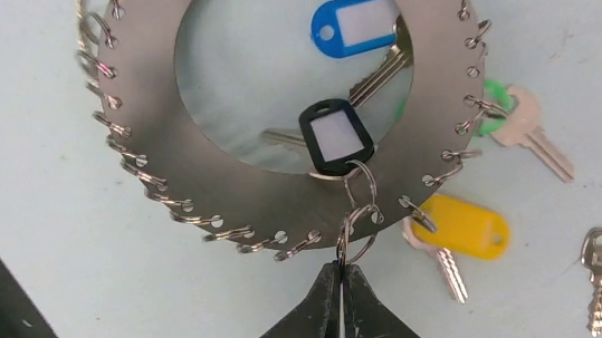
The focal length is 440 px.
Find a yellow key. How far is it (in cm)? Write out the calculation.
Location: (473, 231)
Endpoints: (455, 251), (470, 204)
Size in pixels = √((470 − 455)² + (251 − 204)²) = 49 px
True size ≈ 2.2 cm
Depth = focal length × true size ÷ size in pixels = 440 × 2.2 ÷ 49 = 19.8 cm
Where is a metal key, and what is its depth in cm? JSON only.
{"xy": [523, 131], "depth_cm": 19.5}
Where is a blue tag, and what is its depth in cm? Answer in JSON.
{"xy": [354, 25], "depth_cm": 17.3}
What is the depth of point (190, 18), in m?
0.17
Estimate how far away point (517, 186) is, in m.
0.20
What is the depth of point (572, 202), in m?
0.20
